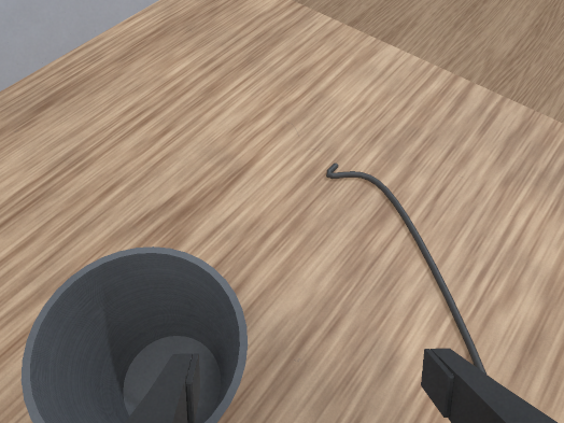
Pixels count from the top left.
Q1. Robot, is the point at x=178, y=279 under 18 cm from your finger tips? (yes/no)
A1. yes

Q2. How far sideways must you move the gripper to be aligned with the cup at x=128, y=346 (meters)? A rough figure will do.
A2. left 0.08

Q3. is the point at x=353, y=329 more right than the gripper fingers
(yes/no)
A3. yes

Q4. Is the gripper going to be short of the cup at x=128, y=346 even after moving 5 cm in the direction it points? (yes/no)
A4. yes

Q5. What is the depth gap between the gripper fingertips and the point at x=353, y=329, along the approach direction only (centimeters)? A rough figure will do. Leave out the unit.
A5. 10

